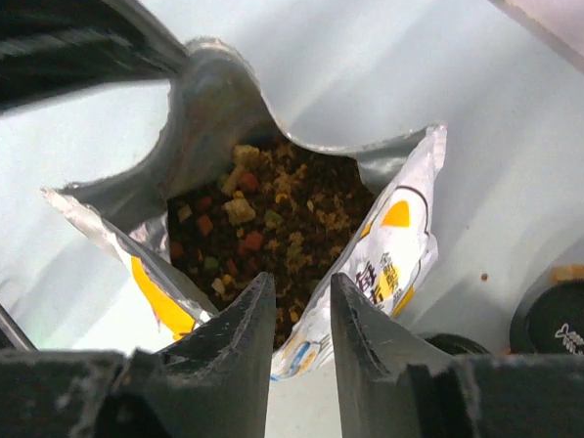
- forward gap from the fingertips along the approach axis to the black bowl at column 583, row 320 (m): 0.12
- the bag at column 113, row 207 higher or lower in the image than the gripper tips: higher
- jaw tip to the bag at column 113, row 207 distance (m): 0.13
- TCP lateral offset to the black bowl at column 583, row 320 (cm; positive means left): -30
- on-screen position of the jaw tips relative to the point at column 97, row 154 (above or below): below
